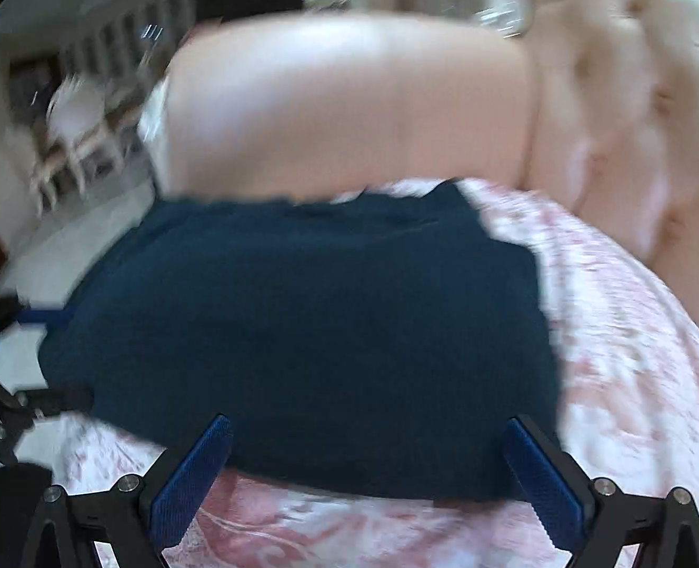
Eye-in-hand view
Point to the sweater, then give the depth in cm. (309, 337), 13.3 cm
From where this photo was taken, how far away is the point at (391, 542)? The distance between the lens and the point at (391, 542) is 8.8 cm.
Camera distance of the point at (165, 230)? The range from the camera to the point at (165, 230) is 21.7 cm.
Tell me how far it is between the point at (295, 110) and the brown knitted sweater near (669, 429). I can't see the brown knitted sweater here.
